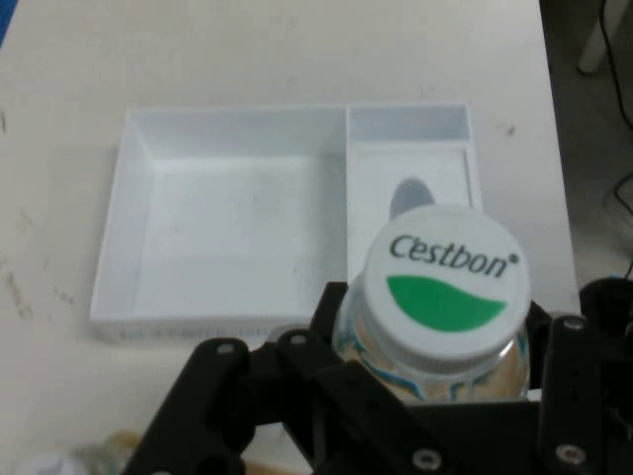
Question: What is the distance between the camera and the cap near <447, 277>? Round it.
Answer: Around 5 inches.

Question: teleop here, will the cap near <447, 277> fit between the pads at 3.6 inches open?
Answer: yes

